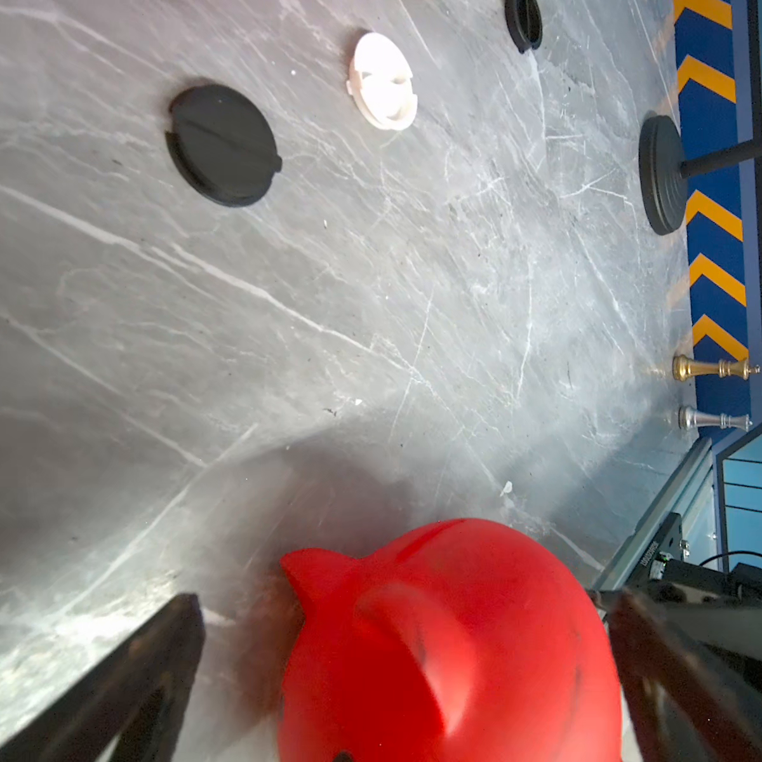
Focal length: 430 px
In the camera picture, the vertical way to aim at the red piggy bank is down.
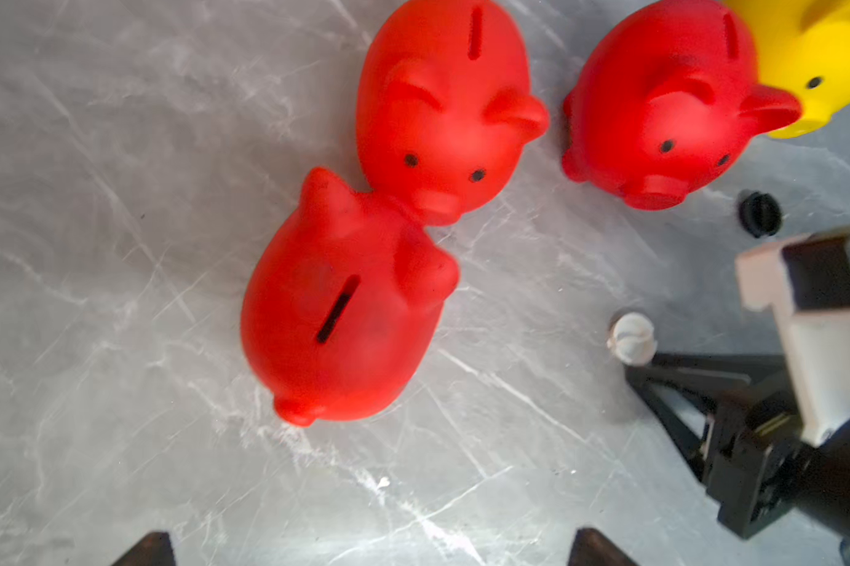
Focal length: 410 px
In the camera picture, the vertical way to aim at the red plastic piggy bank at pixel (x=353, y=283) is up.
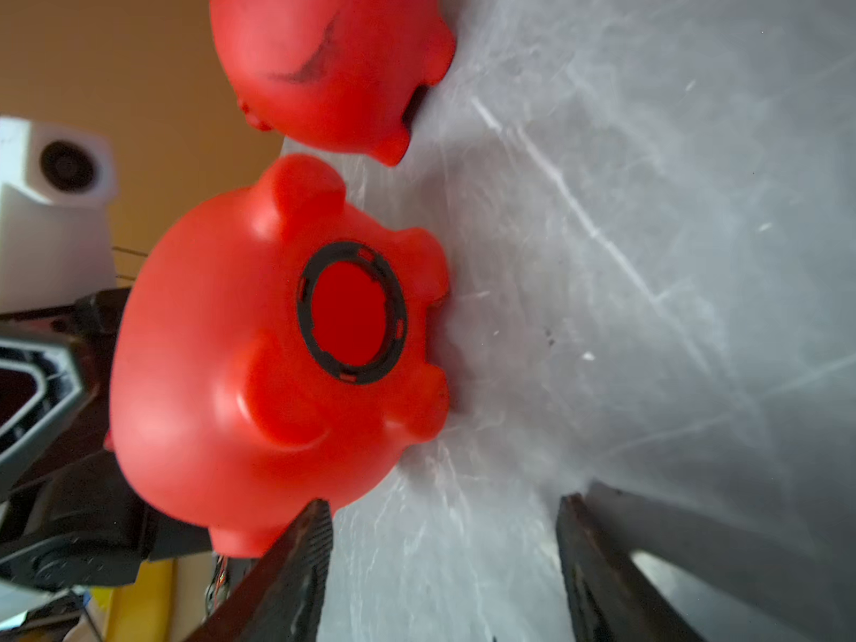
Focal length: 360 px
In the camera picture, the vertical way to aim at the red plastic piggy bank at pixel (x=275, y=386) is up.
